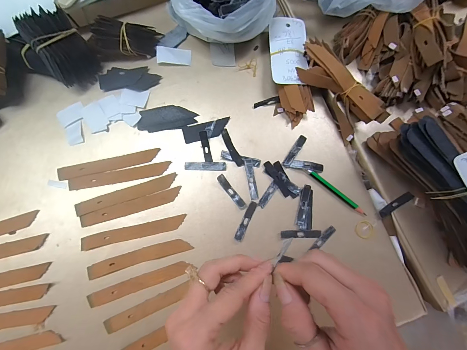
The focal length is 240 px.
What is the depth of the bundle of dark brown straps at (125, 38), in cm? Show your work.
Edge pixels: (87, 39), (155, 54)
True span ≈ 9.2 cm
Span in the image = √((155 - 87)² + (54 - 39)²) = 70 px
Distance from the camera = focal length × true span / span in the image = 240 × 9.2 / 70 = 31.5 cm
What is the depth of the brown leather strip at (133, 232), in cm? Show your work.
Edge pixels: (80, 244), (183, 220)
True span ≈ 13.2 cm
Span in the image = √((183 - 80)² + (244 - 220)²) = 106 px
Distance from the camera = focal length × true span / span in the image = 240 × 13.2 / 106 = 29.9 cm
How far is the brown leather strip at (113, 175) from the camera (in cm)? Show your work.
Edge pixels: (68, 185), (168, 167)
True span ≈ 13.0 cm
Span in the image = √((168 - 68)² + (185 - 167)²) = 102 px
Distance from the camera = focal length × true span / span in the image = 240 × 13.0 / 102 = 30.6 cm
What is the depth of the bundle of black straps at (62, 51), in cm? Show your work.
Edge pixels: (30, 8), (89, 84)
True span ≈ 11.8 cm
Span in the image = √((89 - 30)² + (84 - 8)²) = 96 px
Distance from the camera = focal length × true span / span in the image = 240 × 11.8 / 96 = 29.5 cm
